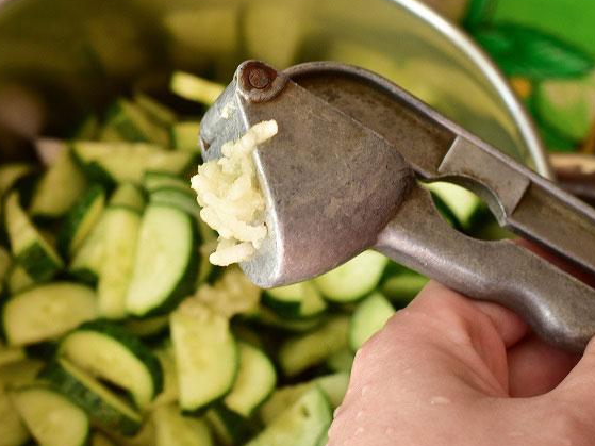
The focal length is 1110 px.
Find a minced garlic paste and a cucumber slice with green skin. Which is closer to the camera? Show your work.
Minced garlic paste: at (234, 197), depth: about 28.5 cm
Cucumber slice with green skin: at (127, 160), depth: about 45.3 cm
Compare the depths: 28.5 < 45.3
Closer: minced garlic paste
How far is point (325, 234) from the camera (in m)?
0.288
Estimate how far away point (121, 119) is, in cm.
46.7
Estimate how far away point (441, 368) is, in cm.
28.6
